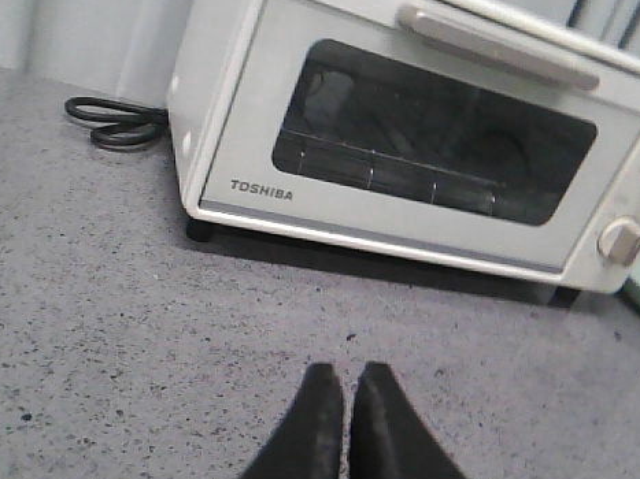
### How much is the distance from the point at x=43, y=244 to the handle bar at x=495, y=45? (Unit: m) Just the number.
0.281

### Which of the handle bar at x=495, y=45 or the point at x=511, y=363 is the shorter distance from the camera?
handle bar at x=495, y=45

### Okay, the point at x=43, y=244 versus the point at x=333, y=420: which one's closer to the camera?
point at x=333, y=420

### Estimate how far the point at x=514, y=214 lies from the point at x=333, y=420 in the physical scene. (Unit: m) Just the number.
0.415

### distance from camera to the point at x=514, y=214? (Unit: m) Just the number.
0.481

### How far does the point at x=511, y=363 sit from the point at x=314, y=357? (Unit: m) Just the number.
0.148

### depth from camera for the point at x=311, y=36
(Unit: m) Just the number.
0.380

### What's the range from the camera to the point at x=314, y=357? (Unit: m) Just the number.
0.382

